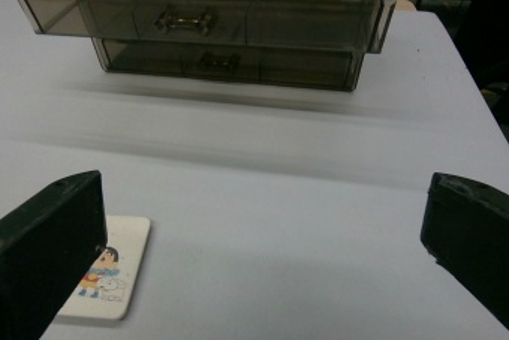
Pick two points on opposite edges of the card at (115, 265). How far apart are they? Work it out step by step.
Physical span ≈ 5.8 cm
Opposite edges: (90, 317), (138, 218)
Span in pixels = √((138 - 90)² + (317 - 218)²) = 110 px
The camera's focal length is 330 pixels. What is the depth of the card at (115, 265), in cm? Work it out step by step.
Distance = focal length × physical span / span in pixels = 330 × 5.8 / 110 = 17.4 cm
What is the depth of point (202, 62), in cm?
28.3
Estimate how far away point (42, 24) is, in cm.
22.1
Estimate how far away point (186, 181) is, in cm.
21.7
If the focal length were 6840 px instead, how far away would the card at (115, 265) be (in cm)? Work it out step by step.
Distance = focal length × physical span / span in pixels = 6840 × 5.8 / 110 = 360.7 cm
